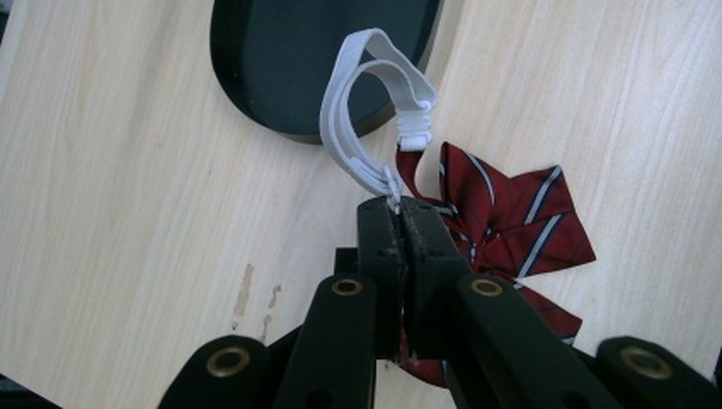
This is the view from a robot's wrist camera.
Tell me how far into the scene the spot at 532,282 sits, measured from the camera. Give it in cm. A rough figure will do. It's about 23 centimeters away.
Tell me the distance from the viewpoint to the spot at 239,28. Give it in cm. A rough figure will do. Around 28 centimeters.
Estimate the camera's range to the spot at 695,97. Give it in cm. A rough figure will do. The spot at 695,97 sits about 21 centimeters away.
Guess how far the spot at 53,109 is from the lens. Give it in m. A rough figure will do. Roughly 0.33 meters from the viewpoint.
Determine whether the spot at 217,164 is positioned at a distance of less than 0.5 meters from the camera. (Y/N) Y
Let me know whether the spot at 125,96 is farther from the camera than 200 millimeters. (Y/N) Y
